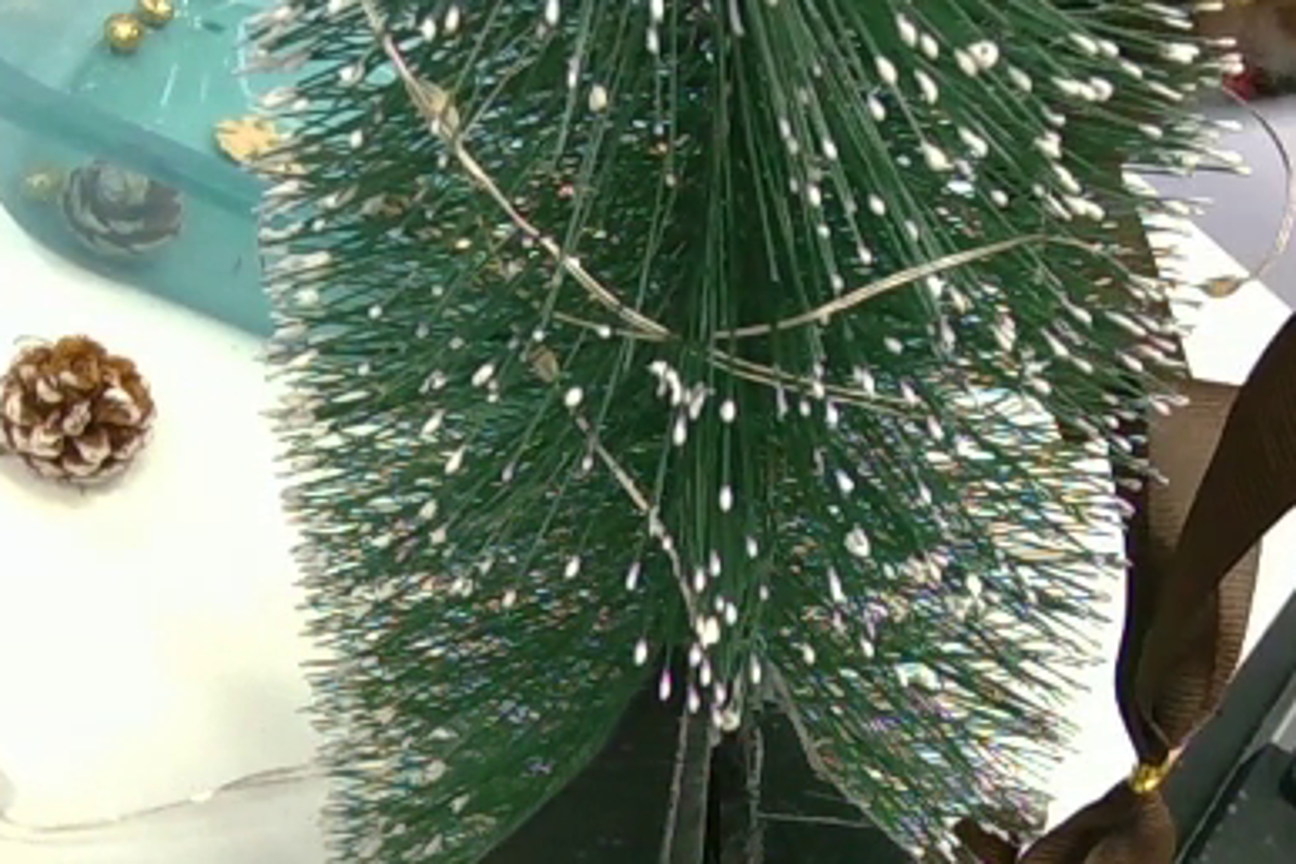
- In the real world, how wide is the pine cone at (72, 403)?
- 4.2cm
- Depth estimate for the pine cone at (72, 403), please.
- 37.8cm
